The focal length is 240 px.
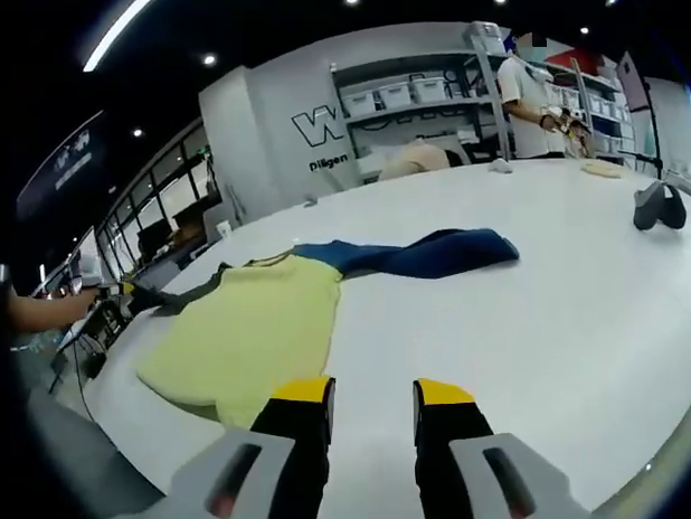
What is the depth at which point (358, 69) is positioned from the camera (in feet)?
5.67

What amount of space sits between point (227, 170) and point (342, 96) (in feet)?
5.07

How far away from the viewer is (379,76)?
199.5cm

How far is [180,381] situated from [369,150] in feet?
7.72

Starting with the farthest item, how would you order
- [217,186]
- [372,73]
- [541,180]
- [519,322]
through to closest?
[217,186], [372,73], [541,180], [519,322]

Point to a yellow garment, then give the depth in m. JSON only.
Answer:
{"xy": [252, 331], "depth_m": 0.280}

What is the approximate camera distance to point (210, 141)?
2270 millimetres

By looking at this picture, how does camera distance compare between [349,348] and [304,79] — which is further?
[304,79]

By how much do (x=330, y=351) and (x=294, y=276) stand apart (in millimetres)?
191

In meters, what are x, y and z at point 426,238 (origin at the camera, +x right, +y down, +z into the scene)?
(0.105, -0.028, 0.296)

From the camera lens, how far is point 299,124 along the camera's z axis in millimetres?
2417

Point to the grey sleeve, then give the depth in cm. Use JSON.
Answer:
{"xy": [181, 301], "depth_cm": 47.5}

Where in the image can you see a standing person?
[529,93]

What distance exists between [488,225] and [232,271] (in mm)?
498

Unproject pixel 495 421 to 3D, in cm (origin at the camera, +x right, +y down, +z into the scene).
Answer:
(9.5, 10.3, 10.2)

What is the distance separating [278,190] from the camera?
8.453ft

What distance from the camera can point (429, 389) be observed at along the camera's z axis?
0.09 m

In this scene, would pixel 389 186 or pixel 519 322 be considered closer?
pixel 519 322

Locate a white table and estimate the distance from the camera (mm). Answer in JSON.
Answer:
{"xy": [529, 328], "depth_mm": 153}

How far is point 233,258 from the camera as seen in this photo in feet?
2.18

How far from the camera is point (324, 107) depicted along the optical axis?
7.586 ft
